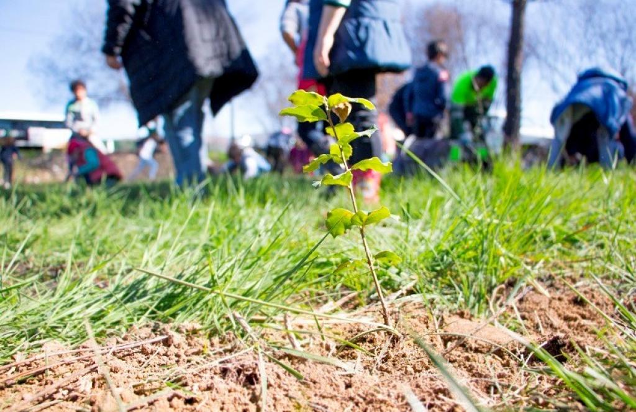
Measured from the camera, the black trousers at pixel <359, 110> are 380 centimetres away.
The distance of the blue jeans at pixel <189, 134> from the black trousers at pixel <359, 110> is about 113 centimetres.
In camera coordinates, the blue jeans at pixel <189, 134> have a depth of 426 centimetres.
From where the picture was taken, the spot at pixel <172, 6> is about 403 centimetres away.
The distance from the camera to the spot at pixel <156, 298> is 228 centimetres.
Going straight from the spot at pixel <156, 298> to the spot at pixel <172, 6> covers 231 centimetres.
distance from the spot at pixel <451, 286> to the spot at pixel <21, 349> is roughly 142 centimetres
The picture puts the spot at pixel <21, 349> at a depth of 210 centimetres.
